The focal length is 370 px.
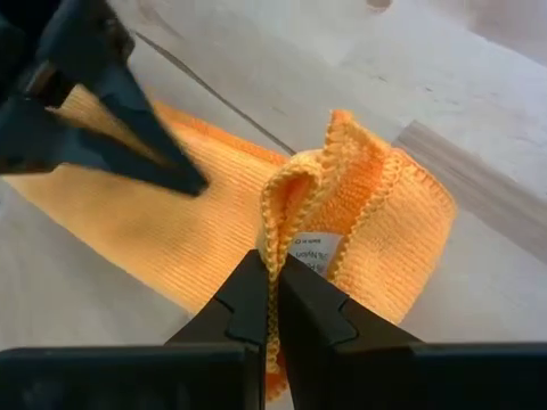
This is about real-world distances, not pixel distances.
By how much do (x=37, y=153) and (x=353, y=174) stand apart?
111mm

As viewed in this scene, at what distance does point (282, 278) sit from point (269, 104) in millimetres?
117

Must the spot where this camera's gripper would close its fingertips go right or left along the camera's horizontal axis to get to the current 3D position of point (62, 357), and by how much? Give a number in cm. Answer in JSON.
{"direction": "left", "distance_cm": 2.2}

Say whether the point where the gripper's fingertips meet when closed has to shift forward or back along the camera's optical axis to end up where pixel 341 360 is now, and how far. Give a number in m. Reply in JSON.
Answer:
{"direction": "back", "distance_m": 0.056}

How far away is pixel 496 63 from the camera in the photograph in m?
0.157

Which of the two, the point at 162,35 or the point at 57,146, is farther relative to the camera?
the point at 162,35

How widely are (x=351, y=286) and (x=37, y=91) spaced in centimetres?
13.2

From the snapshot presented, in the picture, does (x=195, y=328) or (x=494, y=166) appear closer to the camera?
(x=195, y=328)

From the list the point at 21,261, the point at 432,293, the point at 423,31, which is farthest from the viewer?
the point at 21,261

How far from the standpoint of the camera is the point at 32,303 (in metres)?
0.197

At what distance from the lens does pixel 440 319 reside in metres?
0.142

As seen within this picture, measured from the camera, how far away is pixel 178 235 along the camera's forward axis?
0.545 feet

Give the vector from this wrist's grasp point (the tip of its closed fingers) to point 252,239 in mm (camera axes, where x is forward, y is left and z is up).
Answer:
(47, 11, 4)

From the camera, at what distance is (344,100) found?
0.172m

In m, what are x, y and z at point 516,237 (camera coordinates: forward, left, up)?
(0.141, -0.088, -0.012)

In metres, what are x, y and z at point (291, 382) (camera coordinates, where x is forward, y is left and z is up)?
(0.084, -0.004, -0.040)

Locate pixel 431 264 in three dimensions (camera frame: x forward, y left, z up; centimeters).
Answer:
(13.8, -5.7, -2.2)

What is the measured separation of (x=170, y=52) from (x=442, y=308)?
18.8 centimetres

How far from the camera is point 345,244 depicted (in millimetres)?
122

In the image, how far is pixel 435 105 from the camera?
160 millimetres

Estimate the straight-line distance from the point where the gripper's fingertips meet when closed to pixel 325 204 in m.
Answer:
0.025

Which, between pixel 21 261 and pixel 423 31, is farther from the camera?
pixel 21 261

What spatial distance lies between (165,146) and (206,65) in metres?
0.079

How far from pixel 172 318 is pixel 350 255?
0.095 meters

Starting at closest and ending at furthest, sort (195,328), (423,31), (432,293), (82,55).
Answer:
(195,328)
(82,55)
(432,293)
(423,31)

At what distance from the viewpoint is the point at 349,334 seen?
6.1 cm

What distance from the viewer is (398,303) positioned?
0.131 meters
